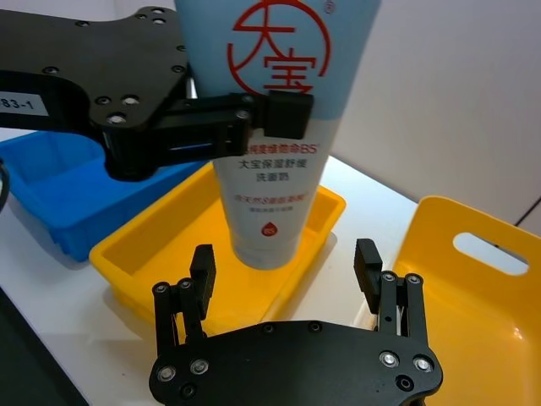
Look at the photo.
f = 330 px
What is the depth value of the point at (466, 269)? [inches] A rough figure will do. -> about 16 inches
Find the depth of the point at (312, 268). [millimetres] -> about 422 millimetres
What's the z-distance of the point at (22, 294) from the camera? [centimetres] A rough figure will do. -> about 34 centimetres
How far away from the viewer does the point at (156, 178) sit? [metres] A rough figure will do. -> about 0.40 metres
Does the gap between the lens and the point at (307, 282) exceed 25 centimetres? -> yep
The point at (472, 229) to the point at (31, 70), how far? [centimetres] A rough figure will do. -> about 42 centimetres
